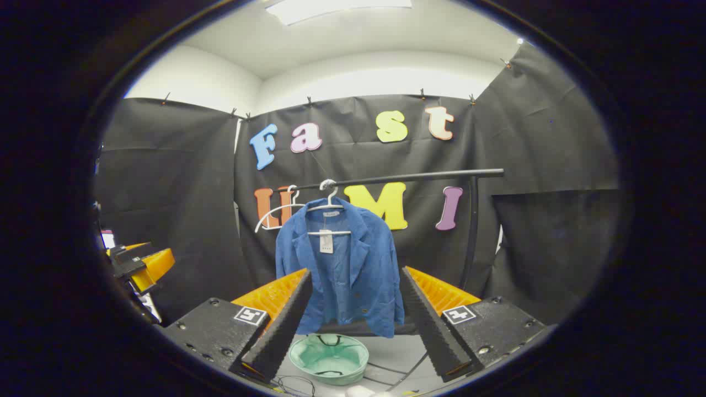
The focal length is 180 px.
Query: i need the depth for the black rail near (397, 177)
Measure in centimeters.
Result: Depth: 41.7 cm.
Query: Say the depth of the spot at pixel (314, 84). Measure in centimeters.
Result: It's about 137.6 cm away.
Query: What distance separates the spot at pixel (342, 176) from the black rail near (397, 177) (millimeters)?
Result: Roughly 645 mm in a straight line.
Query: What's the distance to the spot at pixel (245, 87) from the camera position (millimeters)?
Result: 1270 mm, roughly.
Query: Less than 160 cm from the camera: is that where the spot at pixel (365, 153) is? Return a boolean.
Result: True
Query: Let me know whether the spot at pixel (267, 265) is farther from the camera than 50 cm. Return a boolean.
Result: True
